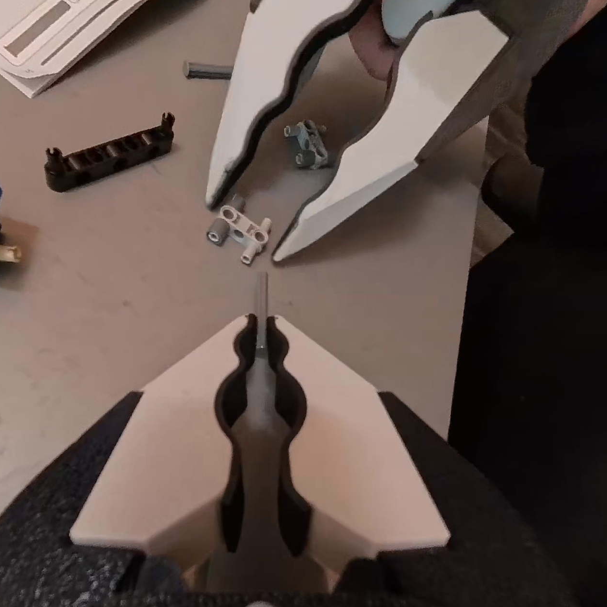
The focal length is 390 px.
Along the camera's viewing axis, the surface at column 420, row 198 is 25.2cm out.
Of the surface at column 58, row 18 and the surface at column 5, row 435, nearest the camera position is the surface at column 5, row 435.
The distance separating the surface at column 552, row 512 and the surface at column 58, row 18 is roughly 28.2cm.
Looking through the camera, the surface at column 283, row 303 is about 17.4cm away.
